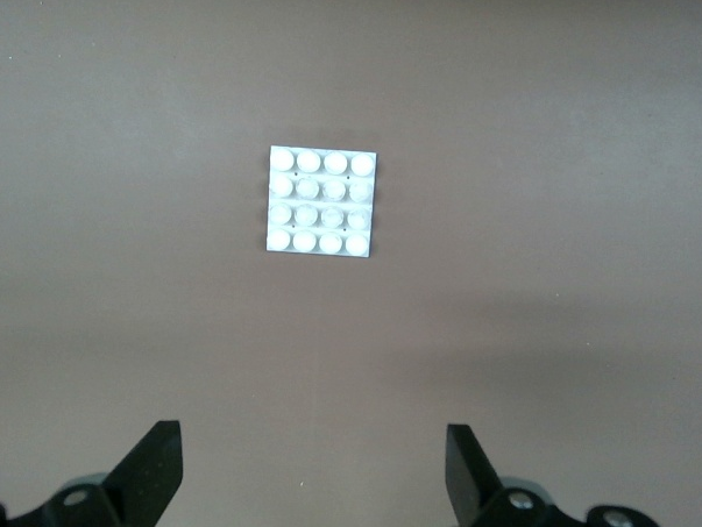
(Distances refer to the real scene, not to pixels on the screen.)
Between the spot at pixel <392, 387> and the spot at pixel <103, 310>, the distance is 15 in.
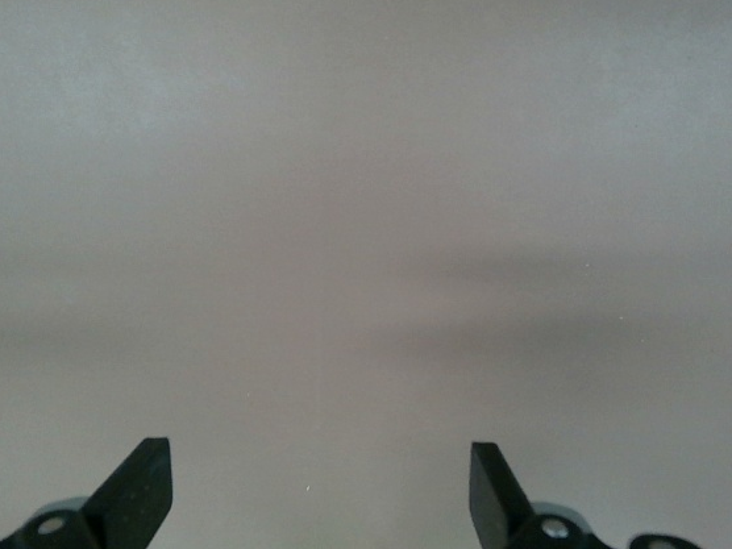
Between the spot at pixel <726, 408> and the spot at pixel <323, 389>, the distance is 20 in.
